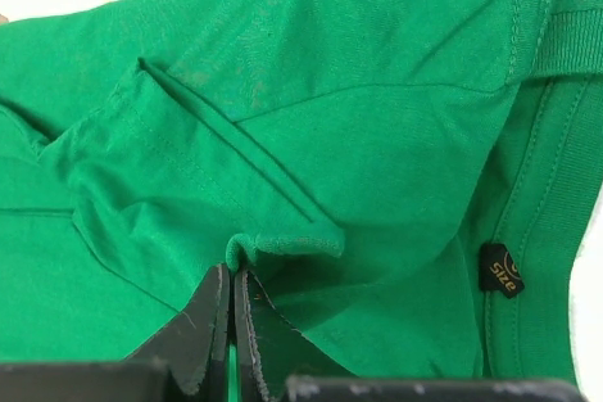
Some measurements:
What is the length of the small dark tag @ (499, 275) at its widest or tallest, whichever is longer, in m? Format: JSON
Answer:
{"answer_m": 0.017}
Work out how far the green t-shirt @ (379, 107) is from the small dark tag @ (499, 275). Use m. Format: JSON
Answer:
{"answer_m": 0.072}
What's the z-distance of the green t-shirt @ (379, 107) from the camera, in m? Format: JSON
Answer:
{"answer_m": 0.177}
